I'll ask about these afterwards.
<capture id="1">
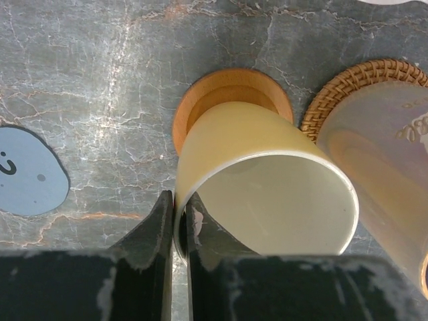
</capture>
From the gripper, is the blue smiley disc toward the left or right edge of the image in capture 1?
left

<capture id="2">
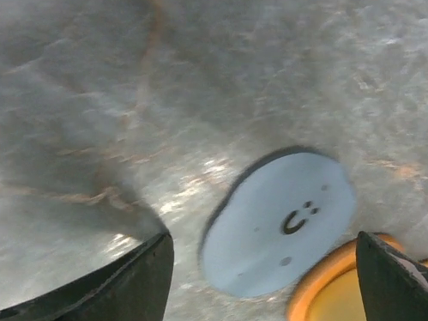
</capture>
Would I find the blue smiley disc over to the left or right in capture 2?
right

